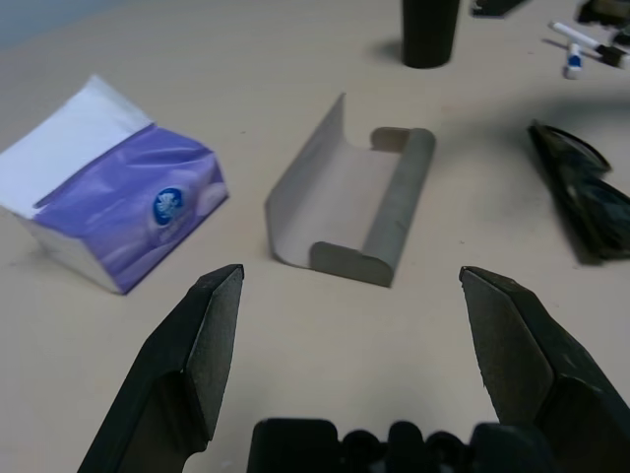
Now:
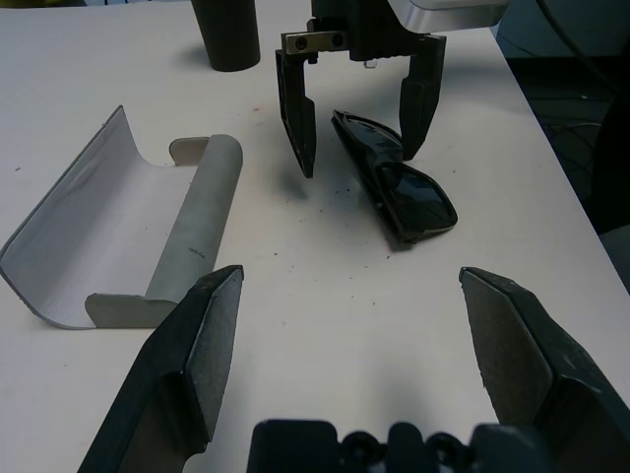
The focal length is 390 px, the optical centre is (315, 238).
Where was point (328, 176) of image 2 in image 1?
[518, 182]
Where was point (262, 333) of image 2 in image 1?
[450, 305]
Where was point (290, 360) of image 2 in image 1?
hidden
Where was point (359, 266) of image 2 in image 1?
[546, 269]
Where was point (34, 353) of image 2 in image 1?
[265, 277]
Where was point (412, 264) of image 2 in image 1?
[602, 278]
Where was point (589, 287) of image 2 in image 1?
out of view
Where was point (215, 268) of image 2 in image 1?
[408, 243]
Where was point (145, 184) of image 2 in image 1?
[346, 161]
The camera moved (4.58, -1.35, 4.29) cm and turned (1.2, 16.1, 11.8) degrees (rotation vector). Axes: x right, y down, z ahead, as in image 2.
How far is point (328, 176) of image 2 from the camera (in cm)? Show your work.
Match in image 1: (518, 182)
Lens distortion: small
Without the rotation = (518, 182) rotated by (-1.2, -16.1, -11.8) degrees = (381, 169)
Disparity in x = 381 − 328 = 53 px
Pixels from centre = 381 − 315 = 66 px
Depth = (focal length × move right − pixels from centre × move ahead) ÷ disparity = (390 × 4.58 − 66 × 4.29) ÷ 53 = (1786.2 − 283.14) ÷ 53 = 1503.06 ÷ 53 = 28.4 cm
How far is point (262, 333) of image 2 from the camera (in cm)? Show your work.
Match in image 1: (450, 305)
Lens distortion: small
Without the rotation = (450, 305) rotated by (-1.2, -16.1, -11.8) degrees = (347, 293)
Disparity in x = 347 − 262 = 85 px
Pixels from centre = 347 − 315 = 32 px
Depth = (focal length × move right − pixels from centre × move ahead) ÷ disparity = (390 × 4.58 − 32 × 4.29) ÷ 85 = (1786.2 − 137.28) ÷ 85 = 1648.92 ÷ 85 = 19.4 cm
